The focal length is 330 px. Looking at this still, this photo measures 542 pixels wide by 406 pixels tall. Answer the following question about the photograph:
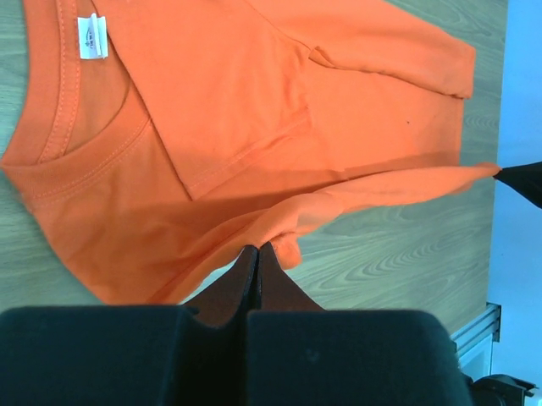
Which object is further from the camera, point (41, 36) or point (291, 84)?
point (291, 84)

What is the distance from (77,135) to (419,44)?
1.536 feet

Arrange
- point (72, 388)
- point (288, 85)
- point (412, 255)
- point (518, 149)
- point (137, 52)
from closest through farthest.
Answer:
point (72, 388), point (137, 52), point (288, 85), point (412, 255), point (518, 149)

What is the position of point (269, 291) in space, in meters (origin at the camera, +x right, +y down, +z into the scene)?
(-0.001, 0.022, 0.089)

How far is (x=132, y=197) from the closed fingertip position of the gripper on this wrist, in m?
0.138

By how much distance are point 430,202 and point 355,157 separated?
0.215m

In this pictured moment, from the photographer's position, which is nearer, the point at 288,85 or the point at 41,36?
the point at 41,36

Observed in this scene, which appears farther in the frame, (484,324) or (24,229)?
(484,324)

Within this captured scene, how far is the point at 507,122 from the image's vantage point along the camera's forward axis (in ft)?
2.278

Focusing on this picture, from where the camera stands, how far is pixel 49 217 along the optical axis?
216mm

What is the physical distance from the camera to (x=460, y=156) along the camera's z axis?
58.6 cm

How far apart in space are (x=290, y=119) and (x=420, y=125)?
0.267 meters

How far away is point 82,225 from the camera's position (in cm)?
22.9

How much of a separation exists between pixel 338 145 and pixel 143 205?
0.749ft

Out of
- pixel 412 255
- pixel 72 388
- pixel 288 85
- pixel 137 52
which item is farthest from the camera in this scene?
pixel 412 255

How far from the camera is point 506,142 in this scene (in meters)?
0.698

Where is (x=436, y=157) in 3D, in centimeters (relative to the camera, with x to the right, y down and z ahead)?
(26.2, -8.0, 52.8)

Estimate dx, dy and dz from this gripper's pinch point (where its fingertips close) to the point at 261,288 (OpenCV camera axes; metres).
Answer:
(0.002, 0.006, -0.058)

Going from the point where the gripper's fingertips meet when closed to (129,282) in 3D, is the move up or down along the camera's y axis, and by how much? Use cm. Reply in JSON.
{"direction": "down", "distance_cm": 4.0}

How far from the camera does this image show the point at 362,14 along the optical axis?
1.285ft

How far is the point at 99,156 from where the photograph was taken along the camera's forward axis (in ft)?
0.746

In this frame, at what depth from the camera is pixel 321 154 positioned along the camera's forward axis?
1.193 ft

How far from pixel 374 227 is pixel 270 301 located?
393 mm

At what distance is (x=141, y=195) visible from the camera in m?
0.248

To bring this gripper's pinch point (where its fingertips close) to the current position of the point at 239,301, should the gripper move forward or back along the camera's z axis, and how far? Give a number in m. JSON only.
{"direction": "back", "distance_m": 0.068}

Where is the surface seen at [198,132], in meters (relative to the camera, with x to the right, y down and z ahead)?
(-0.061, -0.062, 0.270)

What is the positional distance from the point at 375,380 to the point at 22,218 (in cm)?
25.0
